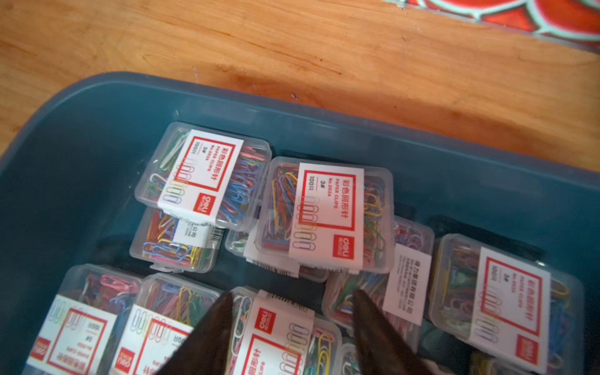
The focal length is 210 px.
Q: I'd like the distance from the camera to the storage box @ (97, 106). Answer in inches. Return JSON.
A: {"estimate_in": 5.1}
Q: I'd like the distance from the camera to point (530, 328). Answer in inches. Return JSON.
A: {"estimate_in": 4.3}
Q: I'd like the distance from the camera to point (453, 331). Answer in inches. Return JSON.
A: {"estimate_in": 4.5}
